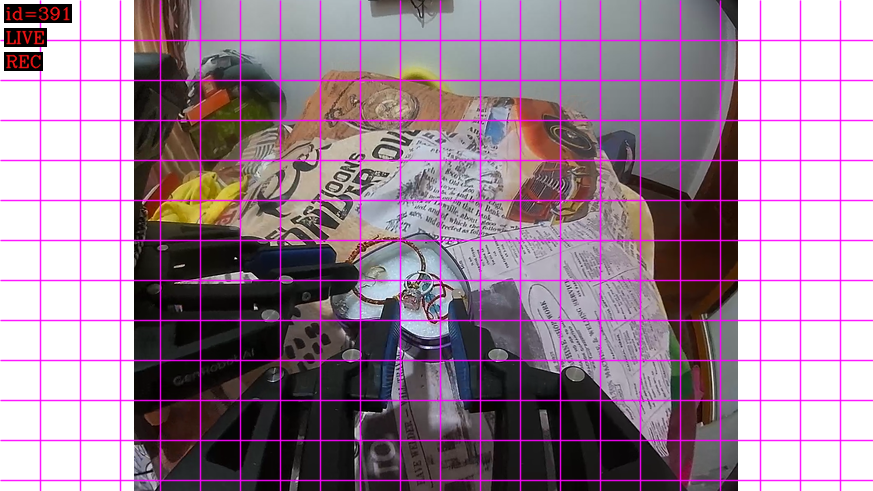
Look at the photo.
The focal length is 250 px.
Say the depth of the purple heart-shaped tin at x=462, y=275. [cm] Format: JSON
{"estimate_cm": 18.1}
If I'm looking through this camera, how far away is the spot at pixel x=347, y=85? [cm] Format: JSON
{"estimate_cm": 51.9}
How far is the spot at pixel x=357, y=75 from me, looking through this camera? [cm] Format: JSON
{"estimate_cm": 53.2}
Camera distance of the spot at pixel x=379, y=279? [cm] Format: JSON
{"estimate_cm": 19.5}
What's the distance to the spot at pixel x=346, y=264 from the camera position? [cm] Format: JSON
{"estimate_cm": 13.7}
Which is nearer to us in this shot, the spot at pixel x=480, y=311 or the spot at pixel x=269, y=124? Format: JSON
{"estimate": "spot at pixel x=480, y=311"}
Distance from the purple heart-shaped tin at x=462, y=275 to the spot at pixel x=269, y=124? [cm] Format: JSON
{"estimate_cm": 185.7}
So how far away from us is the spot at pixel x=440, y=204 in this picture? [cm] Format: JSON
{"estimate_cm": 27.1}
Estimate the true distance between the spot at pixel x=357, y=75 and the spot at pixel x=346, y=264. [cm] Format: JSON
{"estimate_cm": 61.9}
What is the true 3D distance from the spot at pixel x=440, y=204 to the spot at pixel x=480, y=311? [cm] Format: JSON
{"estimate_cm": 12.5}
